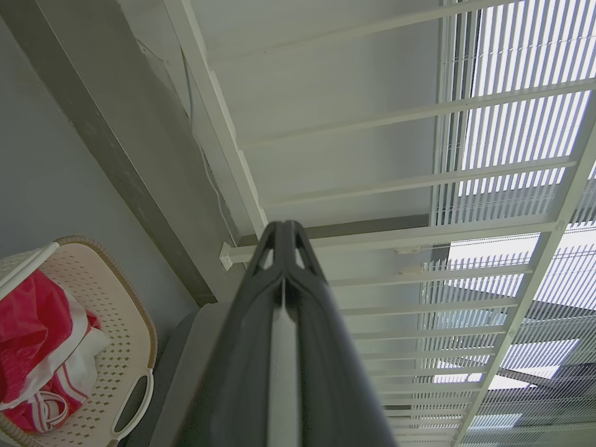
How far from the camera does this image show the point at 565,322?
1.37 m

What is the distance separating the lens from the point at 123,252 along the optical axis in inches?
25.44

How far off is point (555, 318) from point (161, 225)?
63.88 inches

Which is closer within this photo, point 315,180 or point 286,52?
point 286,52

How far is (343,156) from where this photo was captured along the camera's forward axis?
3.432 feet

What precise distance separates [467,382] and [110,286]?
1559 millimetres

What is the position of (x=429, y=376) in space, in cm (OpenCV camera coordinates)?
(60.0, 69.9, 144.1)

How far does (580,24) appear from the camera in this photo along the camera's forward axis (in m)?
0.67

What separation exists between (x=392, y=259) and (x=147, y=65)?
101.8cm

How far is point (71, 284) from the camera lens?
0.45m

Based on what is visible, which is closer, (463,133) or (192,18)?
(192,18)

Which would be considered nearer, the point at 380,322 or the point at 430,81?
the point at 430,81

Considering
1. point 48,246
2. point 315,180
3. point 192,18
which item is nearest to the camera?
point 48,246

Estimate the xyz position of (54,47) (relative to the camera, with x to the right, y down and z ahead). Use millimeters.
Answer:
(-405, -295, 450)

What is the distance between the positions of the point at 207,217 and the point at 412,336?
0.96 meters

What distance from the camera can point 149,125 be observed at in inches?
26.99

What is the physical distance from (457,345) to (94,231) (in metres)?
1.39

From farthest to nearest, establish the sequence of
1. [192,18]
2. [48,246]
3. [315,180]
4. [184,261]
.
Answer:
1. [315,180]
2. [184,261]
3. [192,18]
4. [48,246]

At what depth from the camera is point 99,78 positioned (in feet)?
1.75

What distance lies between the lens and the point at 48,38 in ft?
1.45

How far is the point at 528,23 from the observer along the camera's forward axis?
678mm

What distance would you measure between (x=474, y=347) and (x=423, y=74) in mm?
1089

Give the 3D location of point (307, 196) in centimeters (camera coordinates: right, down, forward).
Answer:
(2.4, -7.5, 84.4)
